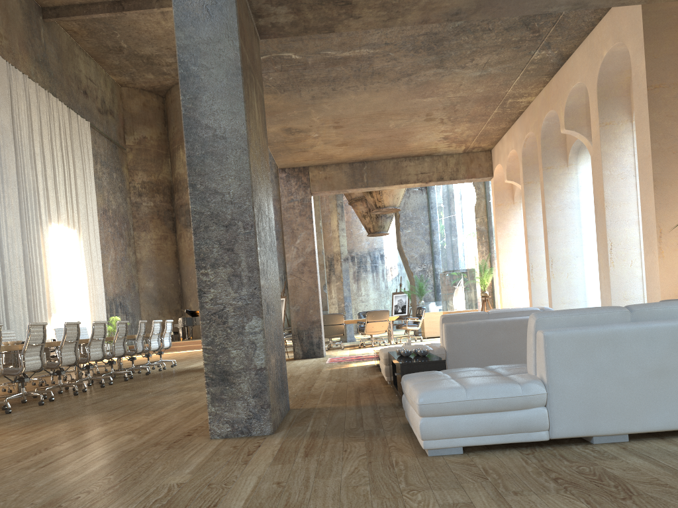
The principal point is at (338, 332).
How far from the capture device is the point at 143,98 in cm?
2583

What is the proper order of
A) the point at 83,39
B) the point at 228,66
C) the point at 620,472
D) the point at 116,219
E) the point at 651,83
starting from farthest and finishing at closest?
the point at 116,219
the point at 83,39
the point at 651,83
the point at 228,66
the point at 620,472

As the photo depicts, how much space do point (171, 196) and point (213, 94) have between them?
2435 cm

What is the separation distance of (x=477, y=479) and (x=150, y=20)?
22.1 m

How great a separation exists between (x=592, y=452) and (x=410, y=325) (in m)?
11.7

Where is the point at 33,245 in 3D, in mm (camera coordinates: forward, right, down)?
(16935, -8893, -2550)

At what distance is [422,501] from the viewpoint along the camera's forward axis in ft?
7.80

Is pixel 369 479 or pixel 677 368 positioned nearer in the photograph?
pixel 369 479

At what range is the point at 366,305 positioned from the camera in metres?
25.1

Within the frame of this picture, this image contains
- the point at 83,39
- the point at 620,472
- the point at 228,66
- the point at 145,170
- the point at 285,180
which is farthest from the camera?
the point at 145,170

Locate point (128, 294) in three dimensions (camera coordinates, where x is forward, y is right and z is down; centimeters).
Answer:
(2425, -879, -158)

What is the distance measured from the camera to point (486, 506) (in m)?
2.26

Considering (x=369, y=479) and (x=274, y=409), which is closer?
(x=369, y=479)

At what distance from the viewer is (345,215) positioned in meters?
25.0

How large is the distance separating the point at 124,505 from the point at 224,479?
0.50 metres

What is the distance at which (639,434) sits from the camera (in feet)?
10.5

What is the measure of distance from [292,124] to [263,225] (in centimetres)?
528

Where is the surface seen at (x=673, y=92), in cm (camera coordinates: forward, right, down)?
(565, 324, -233)

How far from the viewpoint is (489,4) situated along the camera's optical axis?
4.80 meters

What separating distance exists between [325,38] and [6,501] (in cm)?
557

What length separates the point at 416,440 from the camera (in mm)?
3520

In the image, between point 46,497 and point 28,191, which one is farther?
point 28,191

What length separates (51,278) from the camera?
58.3 feet
